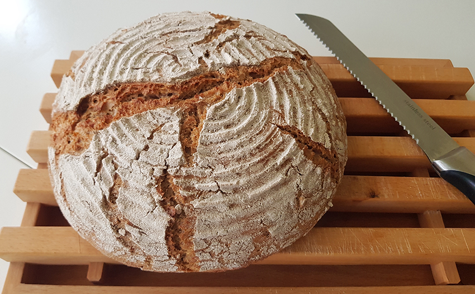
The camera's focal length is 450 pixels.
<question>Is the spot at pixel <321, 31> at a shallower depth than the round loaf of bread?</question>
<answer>no</answer>
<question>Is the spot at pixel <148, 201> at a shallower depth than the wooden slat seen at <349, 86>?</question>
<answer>yes</answer>
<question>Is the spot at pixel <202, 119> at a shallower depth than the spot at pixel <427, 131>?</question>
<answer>yes</answer>
